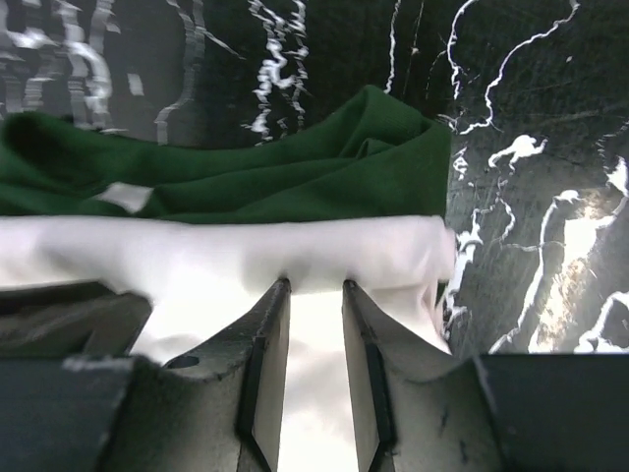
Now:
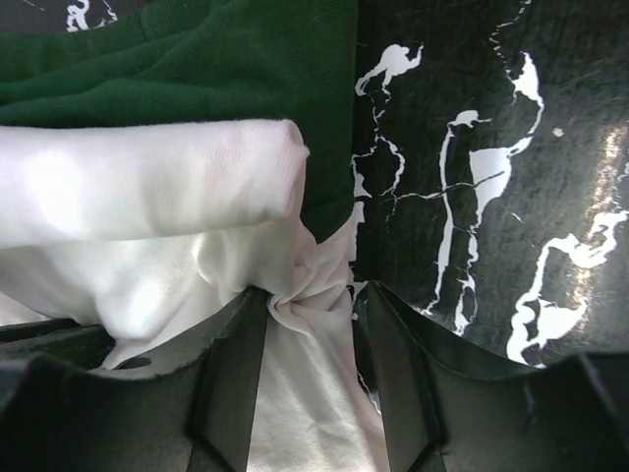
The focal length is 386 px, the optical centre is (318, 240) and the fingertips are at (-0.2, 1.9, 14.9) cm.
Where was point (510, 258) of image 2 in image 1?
[581, 302]
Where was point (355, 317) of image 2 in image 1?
[447, 335]
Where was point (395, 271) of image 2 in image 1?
[489, 302]
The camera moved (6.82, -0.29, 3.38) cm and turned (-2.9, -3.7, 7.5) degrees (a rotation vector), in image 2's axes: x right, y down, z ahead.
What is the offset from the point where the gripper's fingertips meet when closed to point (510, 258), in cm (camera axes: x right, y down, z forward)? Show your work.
Same point in image 1: (581, 302)
Lens distortion: small
Without the rotation = (581, 302) rotated by (2.9, 3.7, -7.5) degrees = (623, 247)
Parallax in x = 623 - 510 = 113 px
Pixels from centre = 623 - 318 = 305 px
Depth = (focal length * move right - pixels from centre * move ahead) / parallax = (386 * 6.82 - 305 * 3.38) / 113 = (2632.52 - 1030.9) / 113 = 1601.62 / 113 = 14.2 cm
Right of the camera = (x - centre x) * depth / focal length = (510 - 318) * 14.2 / 386 = 7.1 cm
Down from the camera = (y - centre y) * depth / focal length = (258 - 240) * 14.2 / 386 = 0.7 cm
From the fingertips = (right, down, depth) - fingertips = (7.1, 0.7, 14.2) - (-0.2, 1.9, 14.9) = (7.3, -1.2, -0.7) cm
Between the fingers? no
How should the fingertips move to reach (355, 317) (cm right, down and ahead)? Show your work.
Same point in image 1: (447, 335)
Lens distortion: small
Without the rotation = (447, 335) rotated by (2.9, 3.7, -7.5) degrees = (484, 297)
Parallax in x = 484 - 355 = 129 px
Pixels from centre = 484 - 318 = 166 px
Depth = (focal length * move right - pixels from centre * move ahead) / parallax = (386 * 6.82 - 166 * 3.38) / 129 = (2632.52 - 561.08) / 129 = 2071.44 / 129 = 16.1 cm
Right of the camera = (x - centre x) * depth / focal length = (355 - 318) * 16.1 / 386 = 1.5 cm
Down from the camera = (y - centre y) * depth / focal length = (317 - 240) * 16.1 / 386 = 3.2 cm
From the fingertips = (right, down, depth) - fingertips = (1.5, 3.2, 16.1) - (-0.2, 1.9, 14.9) = (1.7, 1.3, 1.2) cm
Between the fingers? maybe
